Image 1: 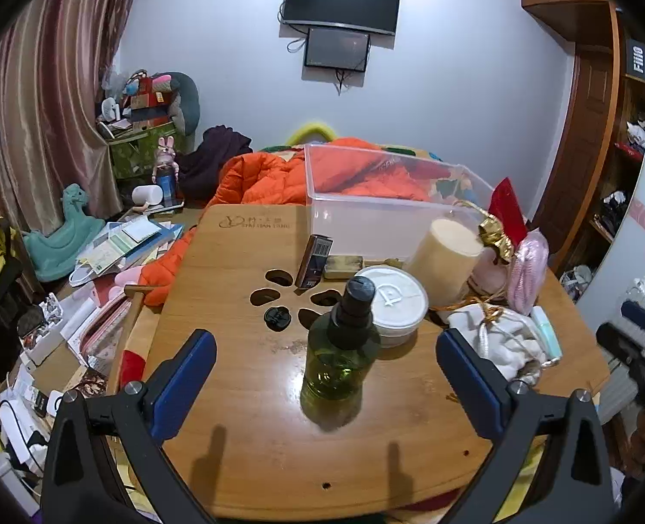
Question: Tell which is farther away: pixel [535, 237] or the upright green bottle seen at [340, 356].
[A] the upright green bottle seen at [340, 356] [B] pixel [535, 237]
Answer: B

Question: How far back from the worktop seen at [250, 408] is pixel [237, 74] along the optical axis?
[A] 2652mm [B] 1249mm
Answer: B

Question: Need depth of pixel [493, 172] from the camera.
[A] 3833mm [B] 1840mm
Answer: B

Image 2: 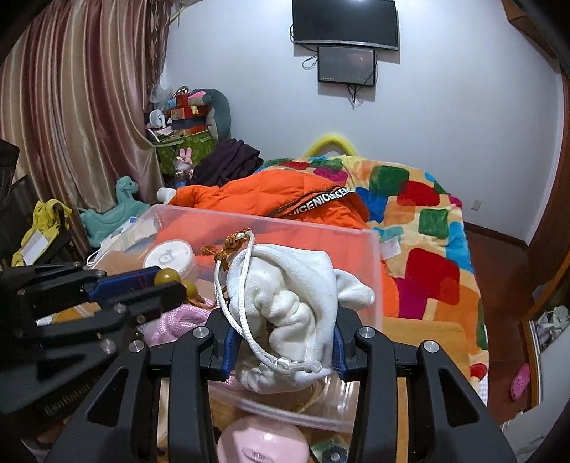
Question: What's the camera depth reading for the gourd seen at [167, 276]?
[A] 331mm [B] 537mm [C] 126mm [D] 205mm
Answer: C

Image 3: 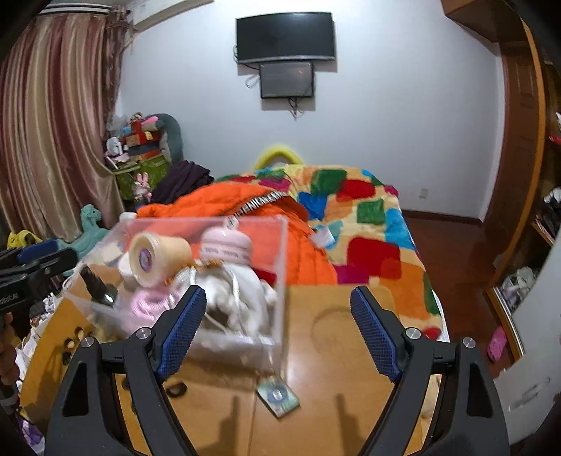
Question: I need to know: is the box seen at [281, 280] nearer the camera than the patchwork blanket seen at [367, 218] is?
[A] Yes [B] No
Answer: A

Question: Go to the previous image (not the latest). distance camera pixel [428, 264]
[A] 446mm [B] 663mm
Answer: A

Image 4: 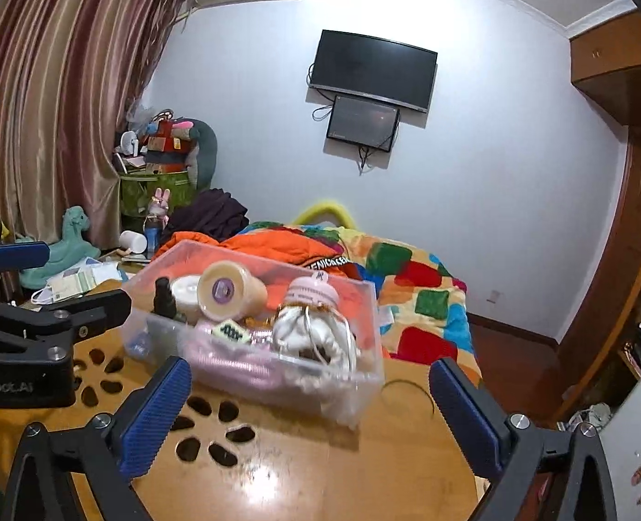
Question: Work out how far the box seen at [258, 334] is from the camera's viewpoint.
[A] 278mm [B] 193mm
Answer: A

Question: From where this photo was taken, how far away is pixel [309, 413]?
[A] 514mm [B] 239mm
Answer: B

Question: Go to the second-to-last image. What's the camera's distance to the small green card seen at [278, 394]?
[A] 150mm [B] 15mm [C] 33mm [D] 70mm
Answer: A

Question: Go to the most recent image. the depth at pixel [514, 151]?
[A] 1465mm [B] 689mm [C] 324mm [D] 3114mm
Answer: A

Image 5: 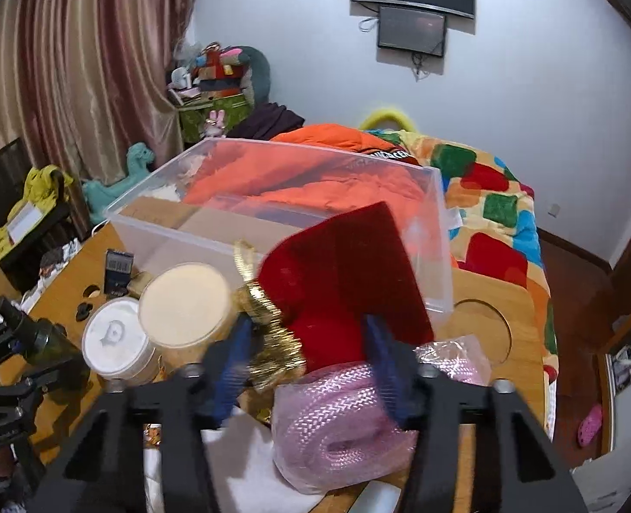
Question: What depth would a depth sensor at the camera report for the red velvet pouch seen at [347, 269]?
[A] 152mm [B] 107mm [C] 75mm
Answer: B

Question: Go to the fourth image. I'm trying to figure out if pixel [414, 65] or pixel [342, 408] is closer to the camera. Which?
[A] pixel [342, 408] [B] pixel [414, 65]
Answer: A

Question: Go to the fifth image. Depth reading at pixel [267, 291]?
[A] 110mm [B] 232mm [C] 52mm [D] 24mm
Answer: A

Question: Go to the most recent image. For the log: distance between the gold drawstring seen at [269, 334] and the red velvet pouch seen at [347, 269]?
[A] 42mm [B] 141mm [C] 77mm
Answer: A

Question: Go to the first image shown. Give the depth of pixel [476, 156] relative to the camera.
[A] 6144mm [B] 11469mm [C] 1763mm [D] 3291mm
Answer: C

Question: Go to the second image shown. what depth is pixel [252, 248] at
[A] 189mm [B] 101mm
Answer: B

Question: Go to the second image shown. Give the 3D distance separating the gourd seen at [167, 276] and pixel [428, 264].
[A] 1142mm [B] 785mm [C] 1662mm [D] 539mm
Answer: D

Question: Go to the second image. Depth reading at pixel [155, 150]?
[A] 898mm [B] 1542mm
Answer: B

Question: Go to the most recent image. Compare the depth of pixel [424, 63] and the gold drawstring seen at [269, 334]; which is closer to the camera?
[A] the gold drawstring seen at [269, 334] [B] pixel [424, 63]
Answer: A

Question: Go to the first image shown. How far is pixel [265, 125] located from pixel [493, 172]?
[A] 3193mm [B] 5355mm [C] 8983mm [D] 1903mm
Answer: D

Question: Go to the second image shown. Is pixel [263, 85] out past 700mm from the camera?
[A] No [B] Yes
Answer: B

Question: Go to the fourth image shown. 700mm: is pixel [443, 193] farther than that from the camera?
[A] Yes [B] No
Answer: A

